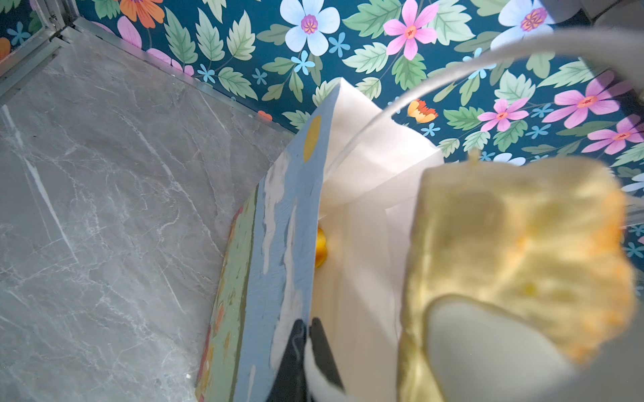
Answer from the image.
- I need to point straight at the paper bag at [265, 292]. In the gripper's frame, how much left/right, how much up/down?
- Go 2.7 cm left and 2.4 cm down.
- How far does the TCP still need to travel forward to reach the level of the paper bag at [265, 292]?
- I'd say 4.3 cm.
